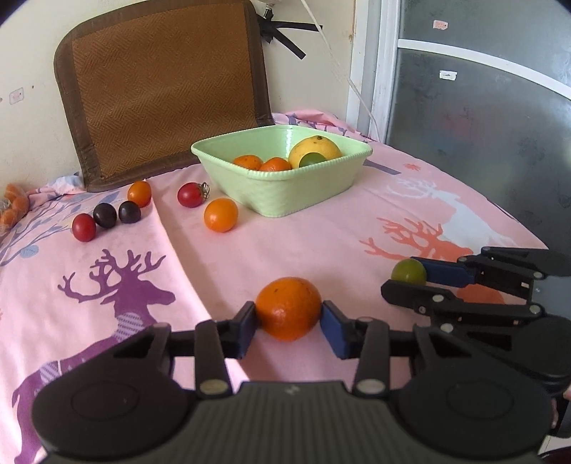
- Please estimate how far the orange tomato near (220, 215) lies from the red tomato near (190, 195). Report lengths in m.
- Roughly 0.063 m.
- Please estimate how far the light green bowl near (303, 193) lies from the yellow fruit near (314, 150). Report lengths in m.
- Roughly 0.057 m.
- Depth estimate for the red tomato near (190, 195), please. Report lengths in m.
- Roughly 0.260 m.
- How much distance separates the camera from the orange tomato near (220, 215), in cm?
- Roughly 22.5 cm.
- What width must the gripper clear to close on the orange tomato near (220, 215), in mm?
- Roughly 31 mm.
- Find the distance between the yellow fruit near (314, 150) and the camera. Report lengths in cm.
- Roughly 27.0 cm.
